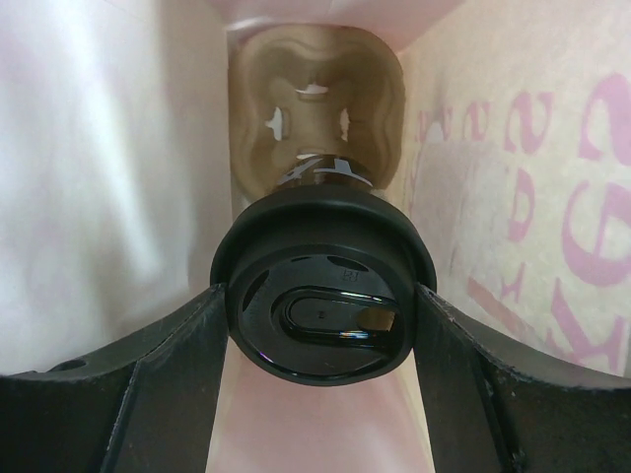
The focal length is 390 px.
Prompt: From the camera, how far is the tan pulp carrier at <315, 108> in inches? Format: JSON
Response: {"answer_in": 10.1}

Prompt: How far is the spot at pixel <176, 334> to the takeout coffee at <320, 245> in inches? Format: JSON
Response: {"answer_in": 1.9}

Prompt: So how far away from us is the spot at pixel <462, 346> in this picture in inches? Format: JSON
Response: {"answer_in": 3.4}

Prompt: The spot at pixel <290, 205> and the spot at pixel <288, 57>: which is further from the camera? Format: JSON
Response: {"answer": "spot at pixel <288, 57>"}

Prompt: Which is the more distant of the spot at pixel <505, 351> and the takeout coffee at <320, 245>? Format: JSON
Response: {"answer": "takeout coffee at <320, 245>"}

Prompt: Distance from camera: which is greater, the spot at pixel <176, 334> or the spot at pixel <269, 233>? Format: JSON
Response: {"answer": "spot at pixel <269, 233>"}

